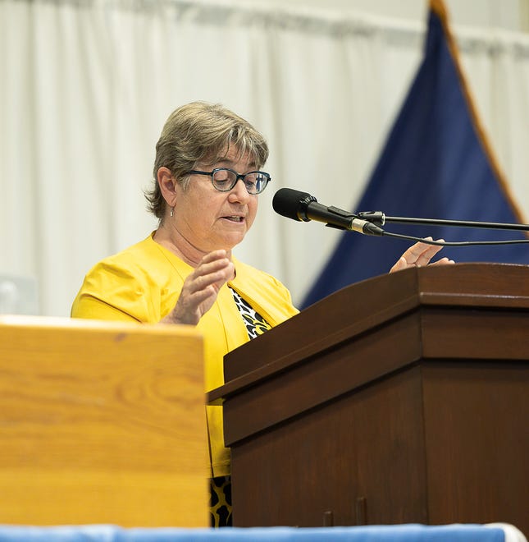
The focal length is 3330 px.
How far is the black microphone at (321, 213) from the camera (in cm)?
558.3
